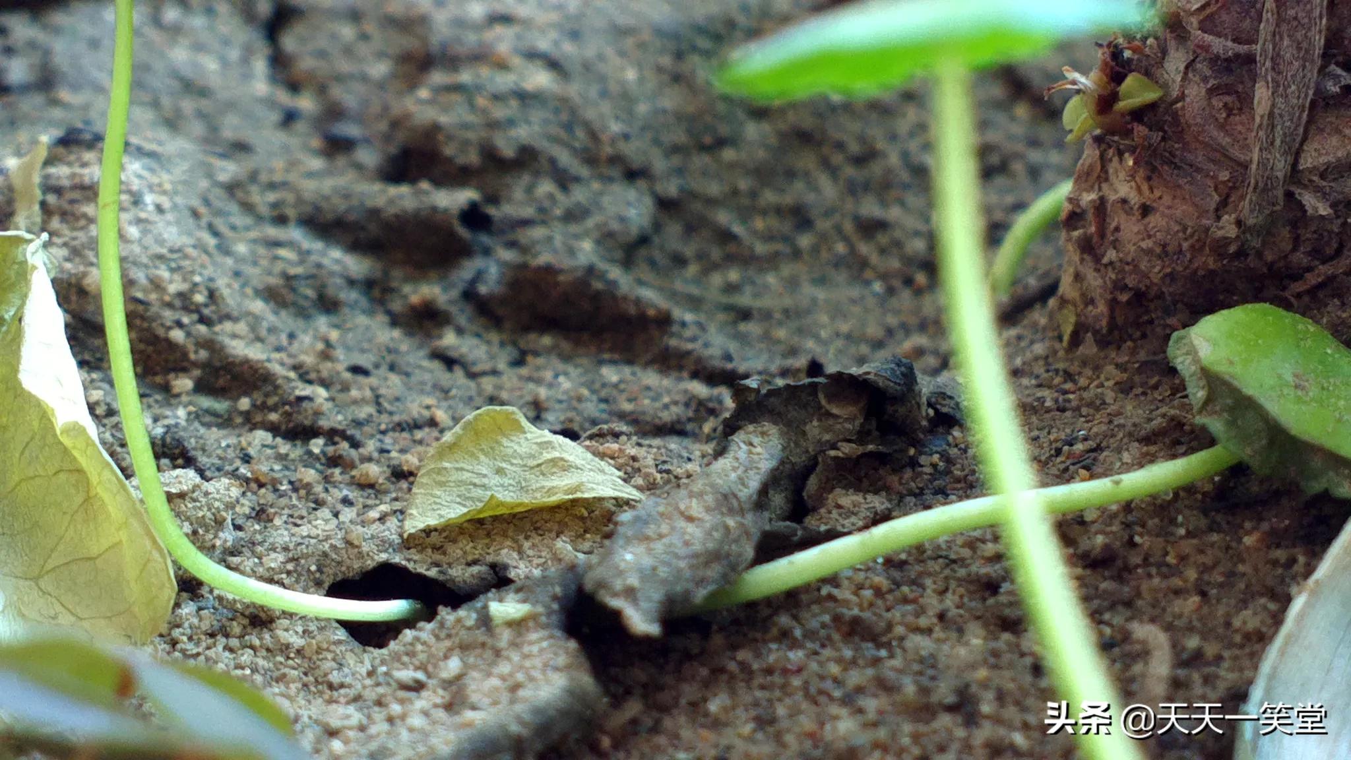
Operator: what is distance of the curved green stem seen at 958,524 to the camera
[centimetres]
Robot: 11.2 cm.
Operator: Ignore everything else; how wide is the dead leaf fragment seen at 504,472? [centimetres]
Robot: 0.8 cm.
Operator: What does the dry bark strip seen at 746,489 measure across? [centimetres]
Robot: 0.8 cm.
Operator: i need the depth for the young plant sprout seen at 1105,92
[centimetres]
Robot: 12.7 cm.
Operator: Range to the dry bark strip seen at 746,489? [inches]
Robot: 4.7 in.
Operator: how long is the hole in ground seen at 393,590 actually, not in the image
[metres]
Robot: 0.013 m.
